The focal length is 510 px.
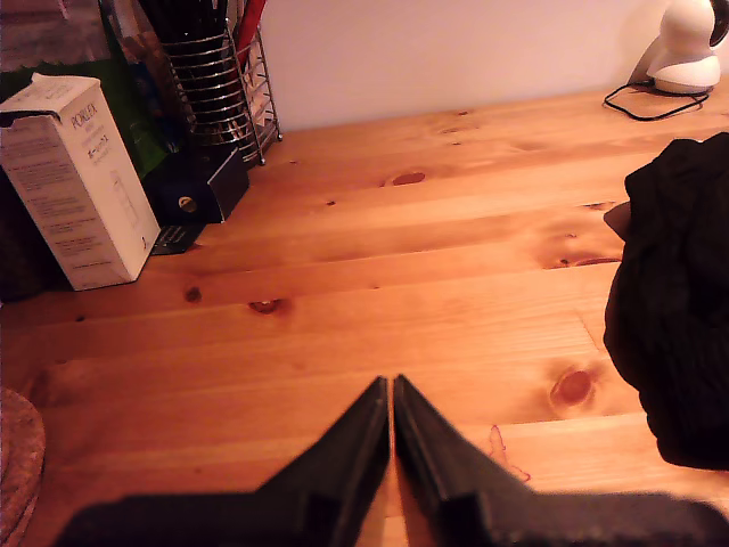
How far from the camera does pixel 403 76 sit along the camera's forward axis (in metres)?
0.736

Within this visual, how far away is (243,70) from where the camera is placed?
655 mm

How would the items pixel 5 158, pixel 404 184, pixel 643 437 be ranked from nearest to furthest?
1. pixel 643 437
2. pixel 5 158
3. pixel 404 184

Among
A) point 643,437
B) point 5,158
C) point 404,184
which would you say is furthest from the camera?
point 404,184

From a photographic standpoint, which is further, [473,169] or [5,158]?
[473,169]

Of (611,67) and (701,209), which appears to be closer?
(701,209)

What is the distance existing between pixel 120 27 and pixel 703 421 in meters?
0.656

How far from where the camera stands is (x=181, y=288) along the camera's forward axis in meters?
0.454

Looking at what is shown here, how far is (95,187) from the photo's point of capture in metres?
0.431

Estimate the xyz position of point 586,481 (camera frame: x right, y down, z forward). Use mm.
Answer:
(102, 97, 254)

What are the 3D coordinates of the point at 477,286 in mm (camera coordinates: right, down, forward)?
(78, 2, 398)

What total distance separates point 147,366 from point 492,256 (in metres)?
0.279

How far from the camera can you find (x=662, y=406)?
0.283 metres

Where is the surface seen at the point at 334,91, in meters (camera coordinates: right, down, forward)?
(-0.062, -0.278, 0.747)

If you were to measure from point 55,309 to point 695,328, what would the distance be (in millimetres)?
488

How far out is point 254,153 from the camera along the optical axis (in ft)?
2.216

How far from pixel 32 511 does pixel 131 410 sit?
7.5 cm

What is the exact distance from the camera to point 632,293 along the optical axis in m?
0.332

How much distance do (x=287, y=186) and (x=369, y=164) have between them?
10.4 cm

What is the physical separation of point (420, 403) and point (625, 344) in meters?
0.255

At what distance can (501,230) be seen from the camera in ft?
1.509

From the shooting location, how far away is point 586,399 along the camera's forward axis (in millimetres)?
295
